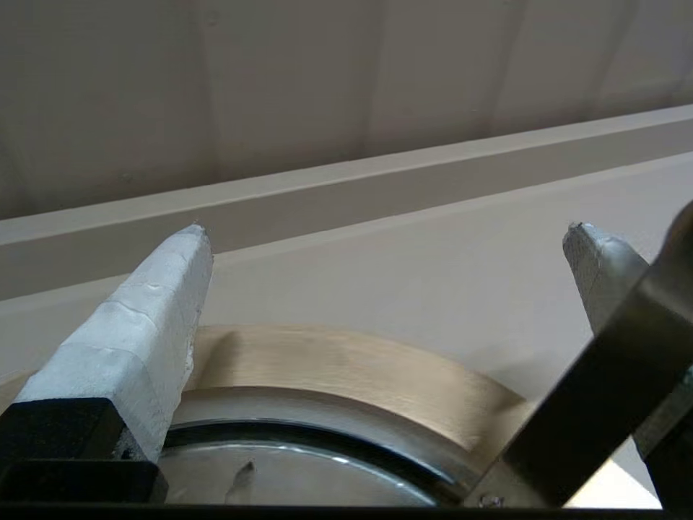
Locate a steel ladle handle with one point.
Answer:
(666, 324)

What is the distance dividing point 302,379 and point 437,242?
102 mm

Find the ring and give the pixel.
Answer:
(349, 368)

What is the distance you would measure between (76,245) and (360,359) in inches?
4.78

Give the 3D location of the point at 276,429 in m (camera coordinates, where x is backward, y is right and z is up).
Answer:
(-0.154, -0.023, -0.056)

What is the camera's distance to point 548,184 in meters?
0.268

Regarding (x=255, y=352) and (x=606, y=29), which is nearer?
(x=255, y=352)

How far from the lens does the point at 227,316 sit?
0.192 meters

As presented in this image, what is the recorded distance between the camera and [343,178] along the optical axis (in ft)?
0.705

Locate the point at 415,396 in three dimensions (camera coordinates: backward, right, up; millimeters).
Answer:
(-164, 24, -48)

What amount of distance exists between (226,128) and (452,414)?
0.155 metres

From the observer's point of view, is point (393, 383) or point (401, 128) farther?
point (401, 128)

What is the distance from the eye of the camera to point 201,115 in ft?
0.677

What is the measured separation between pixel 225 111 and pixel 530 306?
0.526ft

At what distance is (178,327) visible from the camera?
9.5 cm

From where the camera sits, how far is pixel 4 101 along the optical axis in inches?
6.89

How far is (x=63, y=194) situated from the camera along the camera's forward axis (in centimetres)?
20.7

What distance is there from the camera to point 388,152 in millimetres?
255
